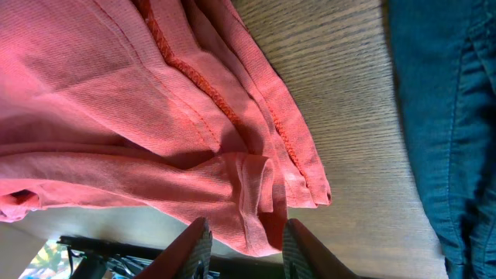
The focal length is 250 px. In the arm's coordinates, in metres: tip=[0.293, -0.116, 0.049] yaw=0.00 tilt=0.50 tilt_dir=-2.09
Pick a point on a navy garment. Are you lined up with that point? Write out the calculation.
Navy garment: at (443, 29)
Spot straight below the gripper: (263, 167)
Error right in the picture ≈ 0.048 m
Error up in the picture ≈ 0.059 m
Picture right, in the arm's axes = (cos(yaw), sin(yaw)) = (cos(0.00), sin(0.00)) = (1.000, 0.000)
Picture up, in the arm's axes = (-sin(yaw), cos(yaw)) = (0.000, 1.000)
Move = error right × picture right + error up × picture up = 0.048 × (1.000, 0.000) + 0.059 × (0.000, 1.000) = (0.048, 0.059) m
Target = tip + move = (0.293, -0.116) + (0.048, 0.059) = (0.341, -0.057) m
Distance to move = √(0.048² + 0.059²) = 0.076 m
Lined up (within 0.02 m)? 0.076 ≥ 0.02, so no
